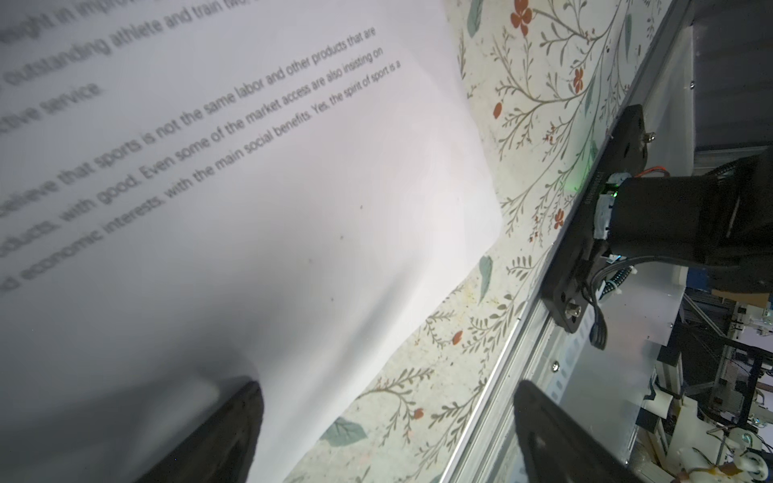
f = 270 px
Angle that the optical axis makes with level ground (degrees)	55
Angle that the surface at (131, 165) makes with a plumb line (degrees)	89
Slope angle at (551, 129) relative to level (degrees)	0
